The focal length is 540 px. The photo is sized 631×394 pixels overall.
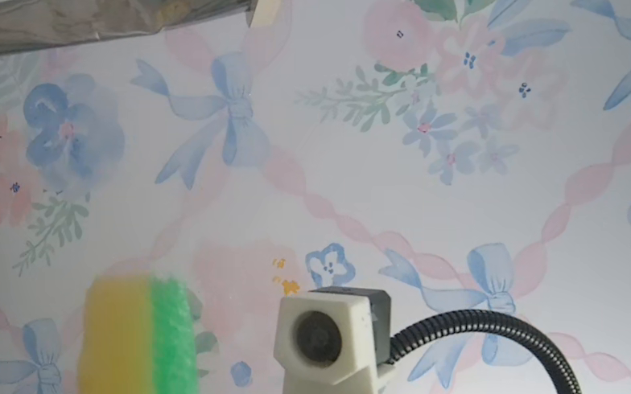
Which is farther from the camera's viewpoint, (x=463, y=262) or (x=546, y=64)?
(x=546, y=64)

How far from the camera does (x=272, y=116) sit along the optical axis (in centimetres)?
74.3

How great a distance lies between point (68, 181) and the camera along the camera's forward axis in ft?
2.197

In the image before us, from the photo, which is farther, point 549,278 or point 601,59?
point 601,59

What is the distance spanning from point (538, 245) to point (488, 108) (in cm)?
17.2

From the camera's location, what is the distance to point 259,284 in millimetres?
703

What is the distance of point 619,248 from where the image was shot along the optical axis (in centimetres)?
80.1

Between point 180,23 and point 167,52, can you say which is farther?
point 167,52

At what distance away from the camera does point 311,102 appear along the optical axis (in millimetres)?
757

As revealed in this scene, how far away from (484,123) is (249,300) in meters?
0.361

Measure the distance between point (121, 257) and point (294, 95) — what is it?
0.984 feet

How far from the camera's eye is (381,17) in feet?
2.610

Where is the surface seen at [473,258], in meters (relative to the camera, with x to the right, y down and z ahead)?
(0.186, 0.078, 0.762)

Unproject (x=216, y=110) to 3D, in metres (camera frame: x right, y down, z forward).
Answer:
(-0.134, -0.105, 0.728)

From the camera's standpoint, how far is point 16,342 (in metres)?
0.621

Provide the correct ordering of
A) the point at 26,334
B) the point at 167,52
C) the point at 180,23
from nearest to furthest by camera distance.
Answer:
the point at 180,23 → the point at 26,334 → the point at 167,52

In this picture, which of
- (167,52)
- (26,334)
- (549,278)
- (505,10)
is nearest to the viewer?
(26,334)

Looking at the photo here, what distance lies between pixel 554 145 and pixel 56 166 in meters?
0.632

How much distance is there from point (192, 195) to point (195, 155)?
5.0 cm

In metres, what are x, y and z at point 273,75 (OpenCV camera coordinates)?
(-0.062, -0.146, 0.753)

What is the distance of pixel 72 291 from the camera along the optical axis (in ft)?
2.126

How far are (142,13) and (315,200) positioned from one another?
0.409m

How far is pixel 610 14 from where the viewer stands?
2.803 ft
